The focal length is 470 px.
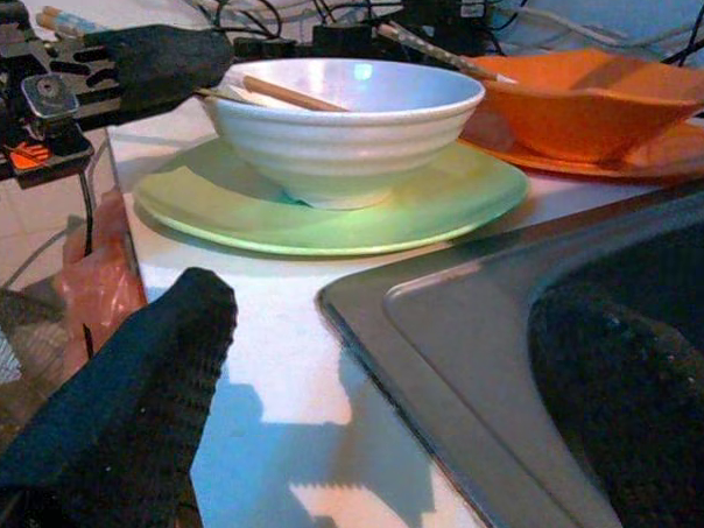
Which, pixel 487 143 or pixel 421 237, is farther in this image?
pixel 487 143

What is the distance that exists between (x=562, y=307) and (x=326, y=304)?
11.7 cm

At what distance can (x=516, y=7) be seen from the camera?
63.2 cm

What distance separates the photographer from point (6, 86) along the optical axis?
0.538ft

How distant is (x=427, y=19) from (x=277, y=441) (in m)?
0.645

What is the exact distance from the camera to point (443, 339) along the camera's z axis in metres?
0.179

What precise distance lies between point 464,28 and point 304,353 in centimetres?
62.2

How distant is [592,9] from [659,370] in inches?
23.86

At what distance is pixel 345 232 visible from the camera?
0.766ft

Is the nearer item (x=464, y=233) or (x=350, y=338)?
(x=350, y=338)

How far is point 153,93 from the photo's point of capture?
19.7cm

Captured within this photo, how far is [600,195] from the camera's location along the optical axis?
30.4cm

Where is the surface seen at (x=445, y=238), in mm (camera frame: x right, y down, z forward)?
(45, -13, 225)

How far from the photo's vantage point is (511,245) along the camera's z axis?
0.240m

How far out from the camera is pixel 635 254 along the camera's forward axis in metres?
0.261

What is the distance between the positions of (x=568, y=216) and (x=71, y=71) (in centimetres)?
25.8

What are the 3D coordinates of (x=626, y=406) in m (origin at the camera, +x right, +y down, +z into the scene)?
(0.044, 0.023, 0.073)

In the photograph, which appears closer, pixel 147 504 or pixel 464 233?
pixel 147 504

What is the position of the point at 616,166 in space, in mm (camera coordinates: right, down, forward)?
(192, -71, 332)

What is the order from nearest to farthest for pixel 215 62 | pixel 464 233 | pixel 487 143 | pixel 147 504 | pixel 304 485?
pixel 147 504 < pixel 304 485 < pixel 215 62 < pixel 464 233 < pixel 487 143

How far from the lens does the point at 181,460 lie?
7.4 centimetres

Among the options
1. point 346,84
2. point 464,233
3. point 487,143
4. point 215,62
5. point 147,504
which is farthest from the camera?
point 487,143

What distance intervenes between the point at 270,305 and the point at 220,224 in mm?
65
